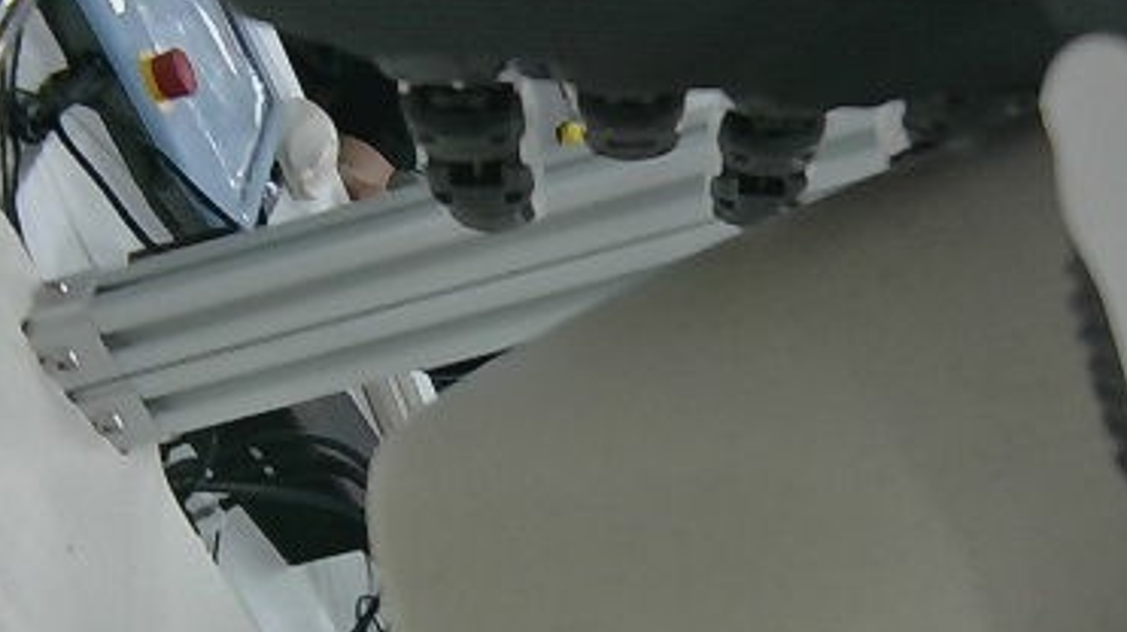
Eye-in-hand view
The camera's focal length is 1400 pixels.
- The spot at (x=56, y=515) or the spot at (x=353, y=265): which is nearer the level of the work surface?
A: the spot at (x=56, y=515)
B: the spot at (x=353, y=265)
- A
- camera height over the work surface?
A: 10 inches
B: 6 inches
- A
